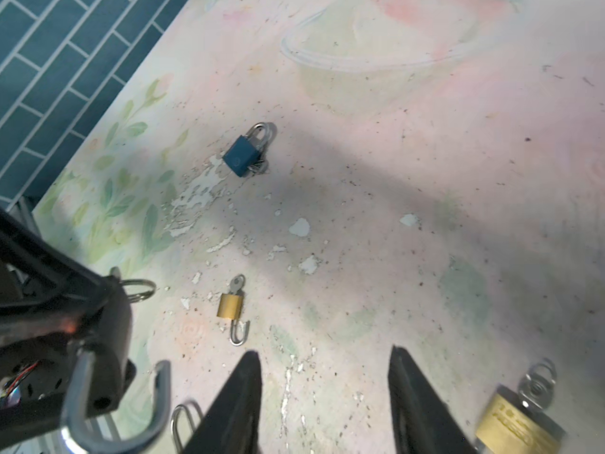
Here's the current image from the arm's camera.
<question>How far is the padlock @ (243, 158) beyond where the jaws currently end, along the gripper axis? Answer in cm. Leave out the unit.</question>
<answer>26.7</answer>
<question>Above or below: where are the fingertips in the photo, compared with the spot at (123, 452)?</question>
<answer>above</answer>
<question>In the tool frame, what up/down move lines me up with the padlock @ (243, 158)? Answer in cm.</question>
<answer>5.0 down</answer>
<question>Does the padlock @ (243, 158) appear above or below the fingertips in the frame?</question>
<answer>above</answer>
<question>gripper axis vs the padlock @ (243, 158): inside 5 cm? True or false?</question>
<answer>false</answer>
